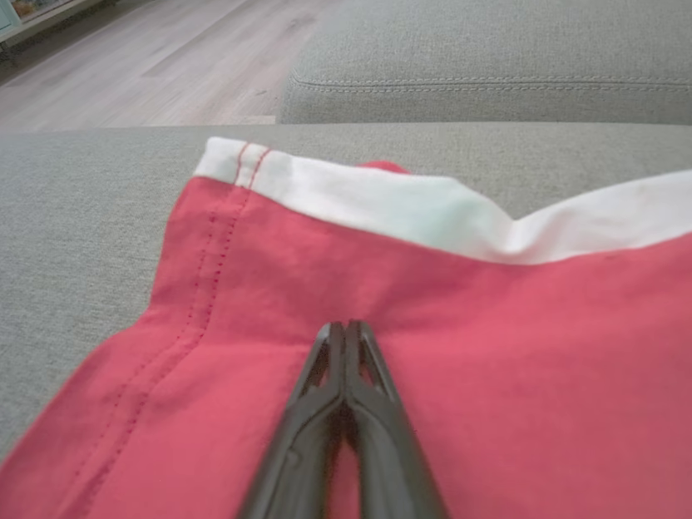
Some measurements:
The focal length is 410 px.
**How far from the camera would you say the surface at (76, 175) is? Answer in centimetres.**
around 23.0 centimetres

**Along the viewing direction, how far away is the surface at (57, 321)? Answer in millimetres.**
around 137 millimetres

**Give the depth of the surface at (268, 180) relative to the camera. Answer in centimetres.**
around 11.4 centimetres

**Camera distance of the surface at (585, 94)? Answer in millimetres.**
around 333 millimetres

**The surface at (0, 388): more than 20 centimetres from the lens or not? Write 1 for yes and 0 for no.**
0

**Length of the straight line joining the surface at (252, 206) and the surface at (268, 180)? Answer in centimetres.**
around 0.8 centimetres

